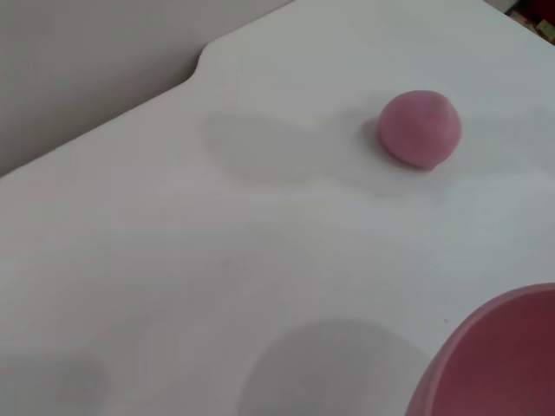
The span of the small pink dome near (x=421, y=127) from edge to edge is 65 mm.
